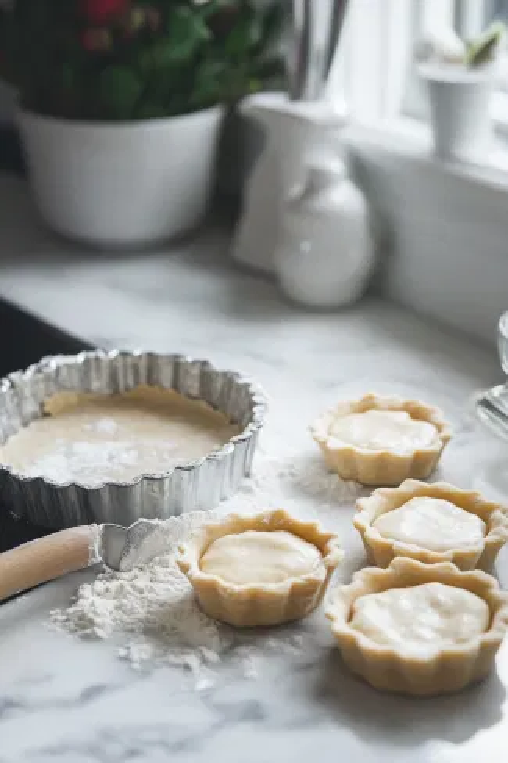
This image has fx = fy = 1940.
Q: How far into the scene is the point at (327,447), counting from the camera in centimeters?
A: 110.5cm.
Q: Looking at this photo, would you say the point at (8,257) is nearer to the camera than the point at (61,610)? Reply YES or NO.
A: NO.
Q: How far is the raw pie dough at (260,568) from where the picture was taken in centimeters?
A: 98.9cm.
Q: the depth at the creamy filling at (421,618) in centimeters?
A: 94.8cm.
Q: Distance of the point at (319,510) from the lens in centimeters?
A: 108.7cm.
Q: Give me the direct distance from the creamy filling at (421,618) to the raw pie dough at (260,568). (in centimeters)
A: 9.1cm.
Q: How far apart are the point at (61,610) and the point at (8,257) in real space, point to point in centimeters?
A: 53.4cm.
